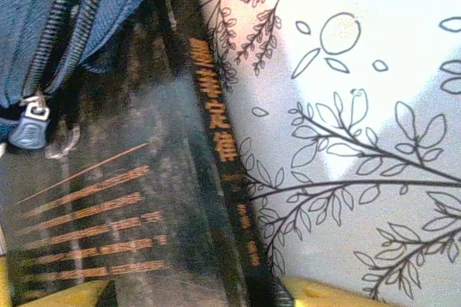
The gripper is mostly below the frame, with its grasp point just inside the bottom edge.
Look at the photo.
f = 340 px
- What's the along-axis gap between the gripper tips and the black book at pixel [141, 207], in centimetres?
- 2.6 cm.
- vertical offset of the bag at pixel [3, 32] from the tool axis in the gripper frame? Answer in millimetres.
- 67 mm up.
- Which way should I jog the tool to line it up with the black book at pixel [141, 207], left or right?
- Left.
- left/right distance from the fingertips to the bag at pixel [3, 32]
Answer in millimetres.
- 49 mm left.
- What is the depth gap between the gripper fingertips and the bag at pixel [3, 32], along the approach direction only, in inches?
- 0.9 in.
